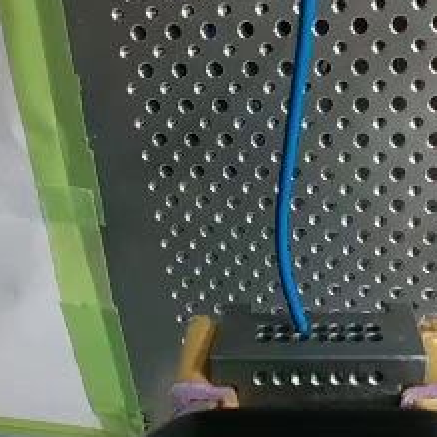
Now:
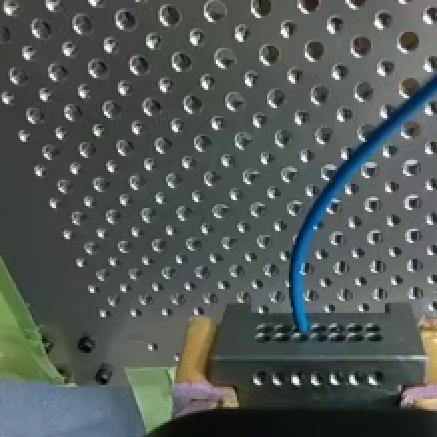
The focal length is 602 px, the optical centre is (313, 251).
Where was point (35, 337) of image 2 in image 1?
[137, 417]
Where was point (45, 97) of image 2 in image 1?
[191, 243]
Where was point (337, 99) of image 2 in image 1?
[408, 268]
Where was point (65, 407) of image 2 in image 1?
out of view
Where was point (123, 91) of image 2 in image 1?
[250, 246]
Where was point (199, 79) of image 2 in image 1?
[308, 244]
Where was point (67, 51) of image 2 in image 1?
[215, 216]
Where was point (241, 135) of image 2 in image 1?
[331, 284]
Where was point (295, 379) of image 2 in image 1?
moved
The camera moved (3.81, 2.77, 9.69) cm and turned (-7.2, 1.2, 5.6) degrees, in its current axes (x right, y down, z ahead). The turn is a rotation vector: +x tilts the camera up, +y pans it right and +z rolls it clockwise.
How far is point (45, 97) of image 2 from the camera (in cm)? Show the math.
Match in image 1: (191, 243)
Lens distortion: small
Without the rotation = (191, 243) rotated by (7.2, -1.2, -5.6) degrees = (173, 180)
Disparity in x = 173 - 45 = 128 px
Pixels from centre = 173 - 313 = -140 px
Depth = (focal length * move right - pixels from centre * move ahead) / disparity = (602 * 3.81 - (-140) * 9.69) / 128 = (2293.62 - (-1356.6)) / 128 = 3650.22 / 128 = 28.5 cm
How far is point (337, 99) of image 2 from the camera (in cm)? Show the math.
Match in image 1: (408, 268)
Lens distortion: small
Without the rotation = (408, 268) rotated by (7.2, -1.2, -5.6) degrees = (393, 184)
Disparity in y = 184 - 99 = 85 px
Pixels from centre = 184 - 251 = -67 px
Depth = (focal length * move down - pixels from centre * move ahead) / disparity = (602 * 2.77 - (-67) * 9.69) / 85 = (1667.54 - (-649.23)) / 85 = 2316.77 / 85 = 27.3 cm
